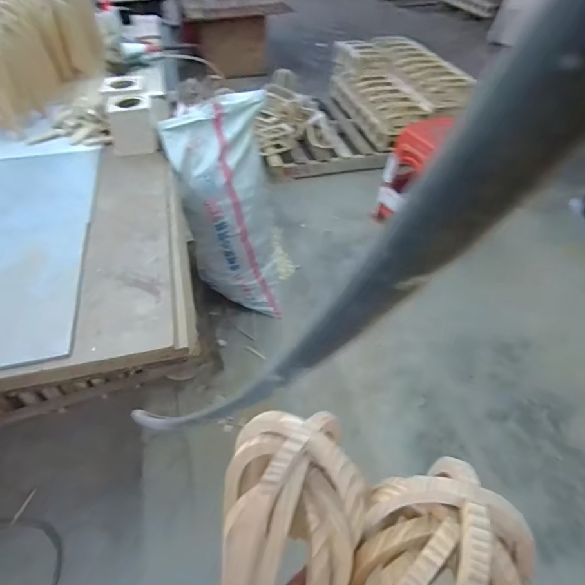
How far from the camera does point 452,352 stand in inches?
61.27

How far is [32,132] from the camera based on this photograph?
1.413 metres

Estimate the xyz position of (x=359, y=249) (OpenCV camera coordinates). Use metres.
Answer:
(0.357, -0.231, 2.115)

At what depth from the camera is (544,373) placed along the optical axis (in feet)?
4.677

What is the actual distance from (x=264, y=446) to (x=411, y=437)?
44.10 inches

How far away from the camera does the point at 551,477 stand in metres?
1.277

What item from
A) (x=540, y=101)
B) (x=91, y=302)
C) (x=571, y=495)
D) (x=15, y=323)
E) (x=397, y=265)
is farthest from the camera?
(x=540, y=101)

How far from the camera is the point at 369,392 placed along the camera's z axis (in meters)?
1.452

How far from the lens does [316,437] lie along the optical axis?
362mm

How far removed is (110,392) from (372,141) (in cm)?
216.4

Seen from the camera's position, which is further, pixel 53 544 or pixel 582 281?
pixel 582 281

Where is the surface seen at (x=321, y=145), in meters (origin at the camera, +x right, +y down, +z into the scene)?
(0.183, -0.955, 2.573)

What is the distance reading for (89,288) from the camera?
78.1 centimetres

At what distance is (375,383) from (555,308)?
1633 millimetres

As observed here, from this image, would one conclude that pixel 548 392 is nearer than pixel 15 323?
No

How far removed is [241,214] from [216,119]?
31.4 centimetres

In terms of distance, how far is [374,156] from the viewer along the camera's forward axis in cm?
244.1

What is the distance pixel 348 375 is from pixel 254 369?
0.385 metres

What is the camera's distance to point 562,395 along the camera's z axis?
139.0 centimetres

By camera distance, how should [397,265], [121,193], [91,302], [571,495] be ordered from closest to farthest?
[91,302]
[121,193]
[571,495]
[397,265]

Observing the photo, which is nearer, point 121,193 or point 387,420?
point 121,193

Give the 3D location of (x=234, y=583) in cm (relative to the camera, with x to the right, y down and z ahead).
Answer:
(-5.8, 29.0, 38.3)

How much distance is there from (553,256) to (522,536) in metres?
2.518
